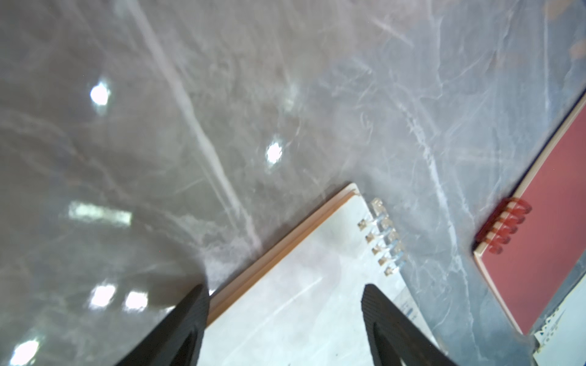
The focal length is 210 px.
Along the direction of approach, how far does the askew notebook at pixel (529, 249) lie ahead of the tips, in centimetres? about 8.6 cm
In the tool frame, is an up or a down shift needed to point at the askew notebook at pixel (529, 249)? down
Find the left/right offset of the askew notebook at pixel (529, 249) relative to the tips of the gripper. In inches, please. 9.3 in to the right
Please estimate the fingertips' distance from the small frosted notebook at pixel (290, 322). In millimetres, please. about 30 mm
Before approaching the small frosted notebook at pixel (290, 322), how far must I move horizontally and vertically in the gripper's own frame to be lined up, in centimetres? 0.2 cm to the right, 3.0 cm down
